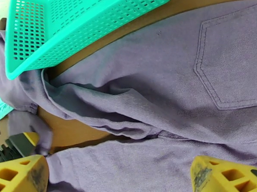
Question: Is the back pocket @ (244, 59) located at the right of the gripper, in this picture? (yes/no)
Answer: Yes.

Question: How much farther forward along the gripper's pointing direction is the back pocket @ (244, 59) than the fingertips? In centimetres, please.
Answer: Approx. 12.8 centimetres.

